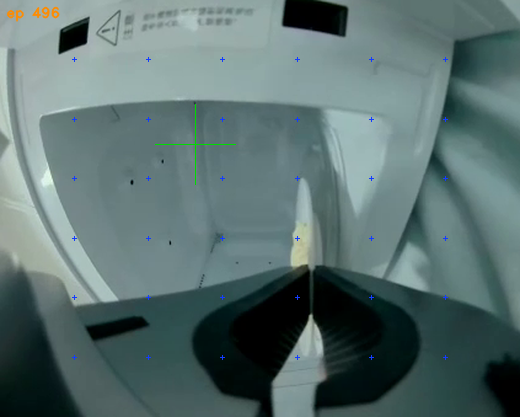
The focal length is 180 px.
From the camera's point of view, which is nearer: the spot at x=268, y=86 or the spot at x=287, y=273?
spot at x=268, y=86
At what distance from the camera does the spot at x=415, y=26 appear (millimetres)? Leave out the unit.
33
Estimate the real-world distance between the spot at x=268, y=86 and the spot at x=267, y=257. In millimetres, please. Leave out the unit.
351
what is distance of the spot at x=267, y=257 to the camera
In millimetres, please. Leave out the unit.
380
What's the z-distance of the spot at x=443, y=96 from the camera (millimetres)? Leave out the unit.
48
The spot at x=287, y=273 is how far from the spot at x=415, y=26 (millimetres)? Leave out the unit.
135
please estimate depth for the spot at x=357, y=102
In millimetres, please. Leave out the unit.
58
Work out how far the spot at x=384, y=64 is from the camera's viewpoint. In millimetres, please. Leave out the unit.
47
